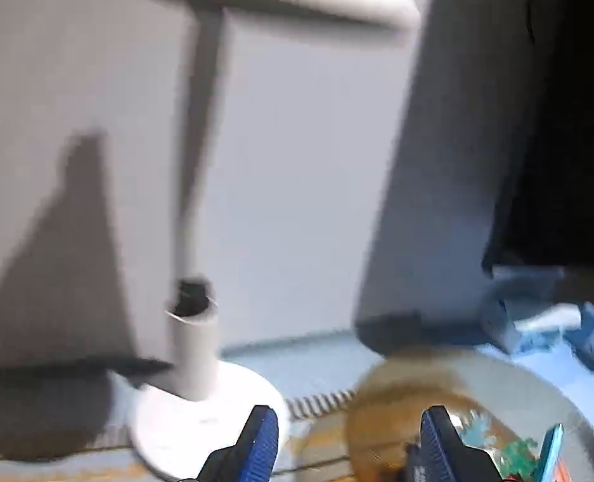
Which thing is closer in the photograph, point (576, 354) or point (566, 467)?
point (566, 467)

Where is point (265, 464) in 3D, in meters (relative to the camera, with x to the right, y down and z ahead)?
(-0.011, 0.064, 0.100)

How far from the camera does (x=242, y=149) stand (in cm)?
35.8

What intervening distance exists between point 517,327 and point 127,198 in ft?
1.732

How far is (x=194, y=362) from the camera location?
1.107ft

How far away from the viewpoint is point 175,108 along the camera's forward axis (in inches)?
12.66

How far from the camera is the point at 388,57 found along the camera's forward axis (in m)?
0.358

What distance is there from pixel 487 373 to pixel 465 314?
0.179 m

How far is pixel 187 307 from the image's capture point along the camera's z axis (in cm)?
32.3

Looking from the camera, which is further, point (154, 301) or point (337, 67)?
point (154, 301)

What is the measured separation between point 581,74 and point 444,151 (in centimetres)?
18.7

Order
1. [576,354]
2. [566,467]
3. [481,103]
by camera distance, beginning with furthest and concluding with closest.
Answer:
[576,354]
[481,103]
[566,467]

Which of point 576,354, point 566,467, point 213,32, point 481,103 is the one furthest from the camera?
point 576,354

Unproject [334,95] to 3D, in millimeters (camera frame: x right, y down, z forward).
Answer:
(32, -143, 361)

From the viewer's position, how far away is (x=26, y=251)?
1.047ft

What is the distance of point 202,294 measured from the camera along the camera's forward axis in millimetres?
325

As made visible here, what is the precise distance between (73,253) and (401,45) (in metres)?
0.381

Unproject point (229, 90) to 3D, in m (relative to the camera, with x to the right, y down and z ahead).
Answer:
(-0.063, -0.136, 0.330)

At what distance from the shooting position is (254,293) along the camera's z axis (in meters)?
0.424

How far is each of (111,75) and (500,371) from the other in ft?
1.623

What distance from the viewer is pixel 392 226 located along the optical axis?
1.464 ft

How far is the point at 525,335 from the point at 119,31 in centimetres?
61.9
